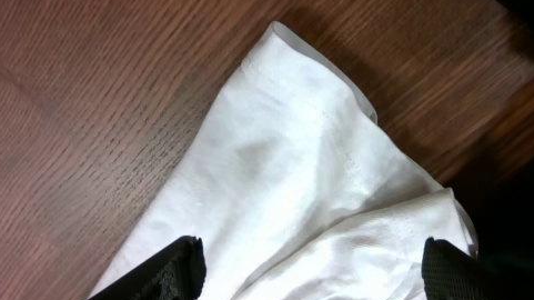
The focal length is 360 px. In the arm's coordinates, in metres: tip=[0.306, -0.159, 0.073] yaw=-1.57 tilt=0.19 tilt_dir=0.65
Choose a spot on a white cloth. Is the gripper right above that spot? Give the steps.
White cloth: at (312, 208)
Going straight down, the gripper lands at: (333, 149)
Error right in the picture ≈ -0.010 m
Error up in the picture ≈ -0.032 m
Picture right, in the arm's axes = (cos(yaw), sin(yaw)) = (cos(-1.57), sin(-1.57)) = (0.001, -1.000)
Picture up, in the arm's axes = (-sin(yaw), cos(yaw)) = (1.000, 0.001)
Move = error right × picture right + error up × picture up = -0.010 × (0.001, -1.000) + (-0.032) × (1.000, 0.001) = (-0.032, 0.010) m
Goal = tip + move = (0.306, -0.159) + (-0.032, 0.010) = (0.274, -0.149) m
Length of the move = √((-0.032)² + 0.010²) = 0.034 m
Lined up (within 0.02 m)? 0.034 ≥ 0.02, so no
